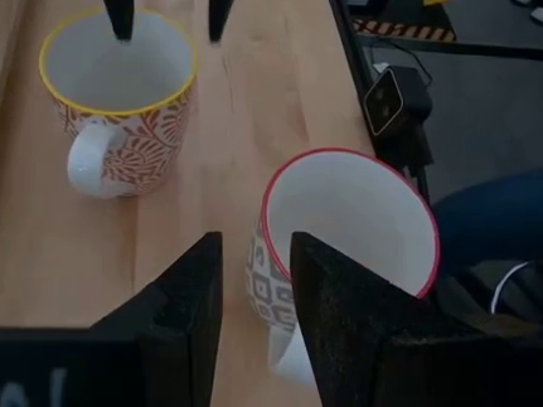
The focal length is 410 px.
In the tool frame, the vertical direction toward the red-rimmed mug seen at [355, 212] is down.
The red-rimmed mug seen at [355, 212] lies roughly 115 millimeters from the fingertips.
